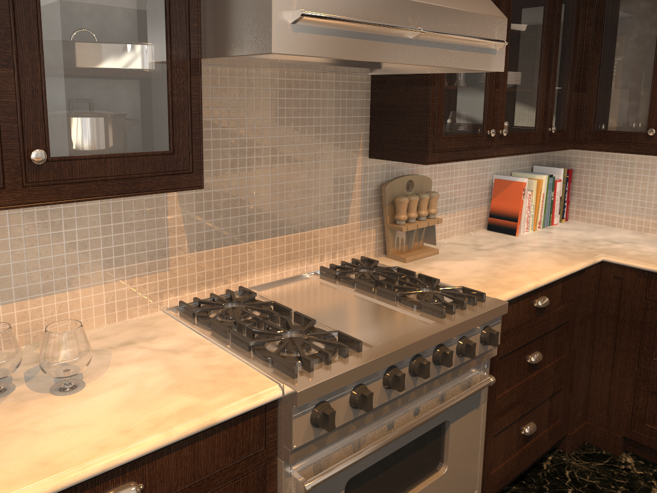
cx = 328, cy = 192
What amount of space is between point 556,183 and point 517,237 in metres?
0.47

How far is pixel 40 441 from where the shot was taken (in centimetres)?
111

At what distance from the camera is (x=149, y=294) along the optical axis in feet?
5.74

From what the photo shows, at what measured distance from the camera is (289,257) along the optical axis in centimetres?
211

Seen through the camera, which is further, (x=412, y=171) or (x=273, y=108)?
(x=412, y=171)

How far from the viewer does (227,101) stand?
184 centimetres

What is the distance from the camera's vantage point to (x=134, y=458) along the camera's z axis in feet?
3.60

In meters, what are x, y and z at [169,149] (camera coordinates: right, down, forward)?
(-0.40, -0.11, 1.42)

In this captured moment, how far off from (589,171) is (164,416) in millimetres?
2721

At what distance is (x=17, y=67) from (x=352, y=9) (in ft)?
2.44

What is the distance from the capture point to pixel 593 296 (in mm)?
2537

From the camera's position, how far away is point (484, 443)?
2065 millimetres

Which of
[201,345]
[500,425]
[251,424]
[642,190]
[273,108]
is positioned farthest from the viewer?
[642,190]

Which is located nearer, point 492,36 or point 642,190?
point 492,36

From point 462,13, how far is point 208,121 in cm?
84

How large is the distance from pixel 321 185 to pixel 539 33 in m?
1.24

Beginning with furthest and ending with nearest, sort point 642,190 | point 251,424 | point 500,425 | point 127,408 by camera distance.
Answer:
point 642,190 → point 500,425 → point 251,424 → point 127,408

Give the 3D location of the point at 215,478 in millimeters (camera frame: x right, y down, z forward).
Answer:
(-251, 636, 1262)

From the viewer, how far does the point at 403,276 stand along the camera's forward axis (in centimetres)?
209

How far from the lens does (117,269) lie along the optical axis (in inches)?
65.8

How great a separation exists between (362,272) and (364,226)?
304 millimetres

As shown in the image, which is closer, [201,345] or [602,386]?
[201,345]

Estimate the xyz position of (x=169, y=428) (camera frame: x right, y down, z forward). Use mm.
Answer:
(-325, 481, 1158)
